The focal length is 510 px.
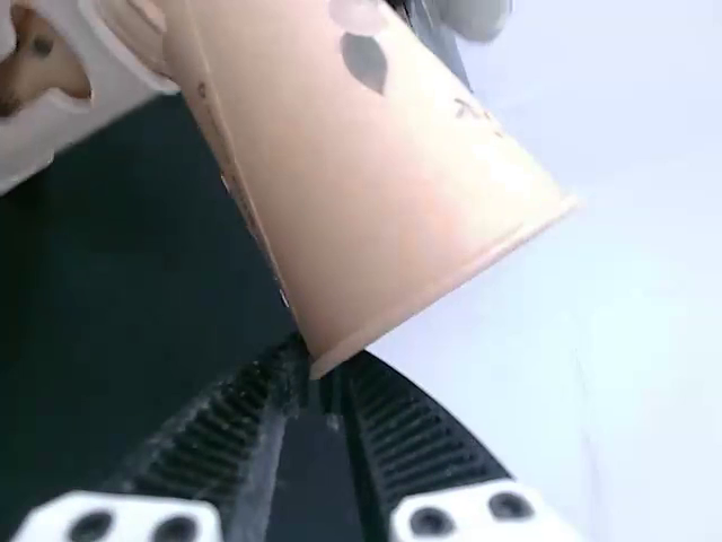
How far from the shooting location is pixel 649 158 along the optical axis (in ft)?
2.063

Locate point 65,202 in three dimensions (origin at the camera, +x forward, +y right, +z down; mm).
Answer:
(347, -195, -41)

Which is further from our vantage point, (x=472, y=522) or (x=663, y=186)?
(x=663, y=186)

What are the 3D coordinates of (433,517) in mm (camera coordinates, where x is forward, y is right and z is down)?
(77, 12, 38)

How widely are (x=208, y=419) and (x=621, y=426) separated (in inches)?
22.30

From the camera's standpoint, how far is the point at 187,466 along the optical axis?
8.6cm

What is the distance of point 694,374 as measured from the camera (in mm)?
540

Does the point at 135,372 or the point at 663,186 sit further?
the point at 663,186

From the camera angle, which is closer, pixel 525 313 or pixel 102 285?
pixel 102 285

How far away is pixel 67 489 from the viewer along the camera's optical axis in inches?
11.89

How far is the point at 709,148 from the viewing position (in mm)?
606

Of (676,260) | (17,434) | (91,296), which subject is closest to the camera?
(17,434)

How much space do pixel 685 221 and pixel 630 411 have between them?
22.7 cm

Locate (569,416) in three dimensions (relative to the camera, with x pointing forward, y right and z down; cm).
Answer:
(57.6, 23.9, 17.0)

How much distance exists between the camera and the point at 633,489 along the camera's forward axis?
20.52 inches

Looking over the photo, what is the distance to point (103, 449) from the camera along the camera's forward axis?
0.324 metres

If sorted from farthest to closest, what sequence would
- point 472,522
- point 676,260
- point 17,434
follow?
point 676,260 → point 17,434 → point 472,522

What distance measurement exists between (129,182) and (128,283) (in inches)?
3.18

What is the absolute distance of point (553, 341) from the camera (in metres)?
0.613

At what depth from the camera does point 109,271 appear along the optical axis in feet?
1.179

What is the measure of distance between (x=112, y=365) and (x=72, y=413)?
38 mm

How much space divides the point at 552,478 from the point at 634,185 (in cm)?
35.7

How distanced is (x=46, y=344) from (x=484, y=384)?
482 millimetres
